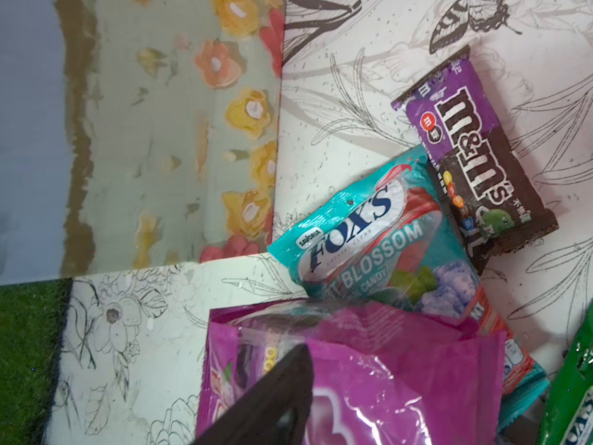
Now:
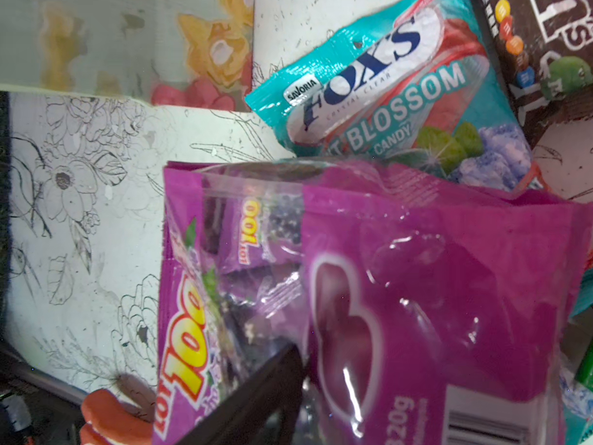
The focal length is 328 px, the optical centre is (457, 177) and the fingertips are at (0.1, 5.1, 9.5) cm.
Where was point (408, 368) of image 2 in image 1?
out of view
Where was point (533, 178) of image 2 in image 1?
[476, 303]
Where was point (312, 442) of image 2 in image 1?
out of view
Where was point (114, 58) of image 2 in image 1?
[178, 237]
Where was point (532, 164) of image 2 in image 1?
[476, 290]
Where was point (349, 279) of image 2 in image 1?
[333, 405]
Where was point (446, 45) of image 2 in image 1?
[408, 208]
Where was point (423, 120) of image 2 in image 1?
[395, 265]
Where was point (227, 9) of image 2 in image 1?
[256, 180]
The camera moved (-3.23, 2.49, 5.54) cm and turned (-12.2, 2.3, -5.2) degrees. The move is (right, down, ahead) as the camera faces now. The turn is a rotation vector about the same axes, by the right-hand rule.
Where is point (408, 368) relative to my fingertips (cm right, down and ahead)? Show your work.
Match in image 1: out of view, so can't triangulate
Depth ≈ 8.1 cm
Right of the camera ≈ -1.2 cm
Down from the camera ≈ 4.4 cm
Offset = (right, down, depth) - fingertips = (-1.2, 4.4, 8.1) - (0.1, 5.1, 9.5) = (-1.3, -0.7, -1.4) cm
Would the fingertips close on that exact spot? maybe
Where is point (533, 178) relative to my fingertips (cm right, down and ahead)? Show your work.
Match in image 1: (476, 303)
Lens distortion: small
Corrected for the turn = (476, 303) rotated by (12.2, -2.3, 5.2) degrees = (454, 228)
Shift in x = 454 - 533 = -79 px
Pixels from centre = 454 - 457 = -3 px
Depth = (focal length · move right - pixels from centre · move ahead) / shift = (328 · (-3.23) - (-3) · 5.54) / (-79) = (-1059.44 - (-16.62)) / (-79) = -1042.82 / (-79) = 13.2 cm
Right of the camera = (x - centre x) · depth / focal length = (533 - 457) · 13.2 / 328 = 3.1 cm
Down from the camera = (y - centre y) · depth / focal length = (178 - 177) · 13.2 / 328 = 0.0 cm
Offset = (right, down, depth) - fingertips = (3.1, 0.0, 13.2) - (0.1, 5.1, 9.5) = (3.0, -5.1, 3.7) cm
Would the fingertips close on that exact spot? no
